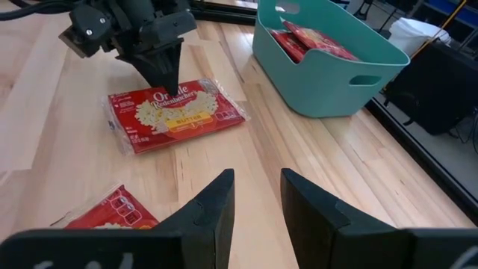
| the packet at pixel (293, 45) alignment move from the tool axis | 3.5 in to the right and 2.1 in up. |
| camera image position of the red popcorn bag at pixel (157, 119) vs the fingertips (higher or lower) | Higher. |
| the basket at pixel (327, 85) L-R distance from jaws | 4.7 in to the right. |
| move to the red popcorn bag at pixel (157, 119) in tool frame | 4.4 in to the left, 1.3 in down and 7.8 in forward. |
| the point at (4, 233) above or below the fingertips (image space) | Below. |
